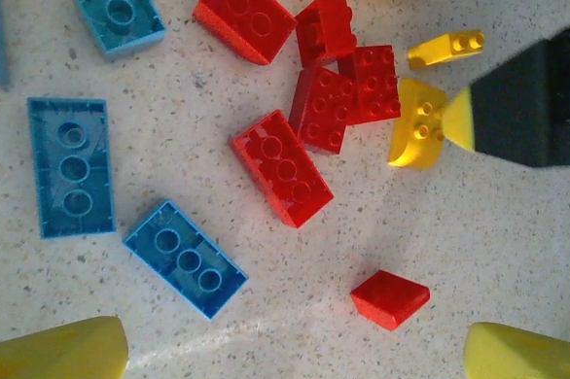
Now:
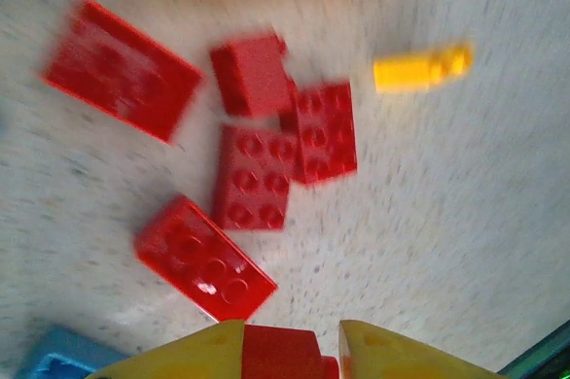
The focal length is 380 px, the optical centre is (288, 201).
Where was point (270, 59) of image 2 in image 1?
[342, 18]
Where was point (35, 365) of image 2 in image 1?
[152, 213]
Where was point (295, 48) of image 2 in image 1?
[352, 28]
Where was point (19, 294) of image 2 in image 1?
[143, 168]
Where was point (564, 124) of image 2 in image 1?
hidden
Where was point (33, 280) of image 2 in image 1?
[154, 159]
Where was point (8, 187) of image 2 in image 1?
[153, 85]
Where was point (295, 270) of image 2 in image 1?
[343, 205]
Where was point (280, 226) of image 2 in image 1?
[338, 151]
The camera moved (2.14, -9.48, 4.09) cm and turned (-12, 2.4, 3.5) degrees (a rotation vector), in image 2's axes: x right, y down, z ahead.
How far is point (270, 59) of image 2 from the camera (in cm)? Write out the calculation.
In image 1: (342, 18)
Lens distortion: small
Without the rotation = (342, 18) rotated by (12, -2.4, -3.5) degrees = (317, -95)
Parallax in y = -95 - 59 = -154 px
Pixels from centre = -95 - 201 = -296 px
Depth = (focal length * move down - pixels from centre * move ahead) / parallax = (380 * (-9.48) - (-296) * 4.09) / (-154) = (-3602.4 - (-1210.64)) / (-154) = -2391.76 / (-154) = 15.5 cm
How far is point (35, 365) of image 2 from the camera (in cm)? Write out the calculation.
In image 1: (152, 213)
Lens distortion: small
Without the rotation = (152, 213) rotated by (12, -2.4, -3.5) degrees = (130, 141)
Parallax in y = 141 - 365 = -224 px
Pixels from centre = 141 - 201 = -60 px
Depth = (focal length * move down - pixels from centre * move ahead) / parallax = (380 * (-9.48) - (-60) * 4.09) / (-224) = (-3602.4 - (-245.4)) / (-224) = -3357 / (-224) = 15.0 cm
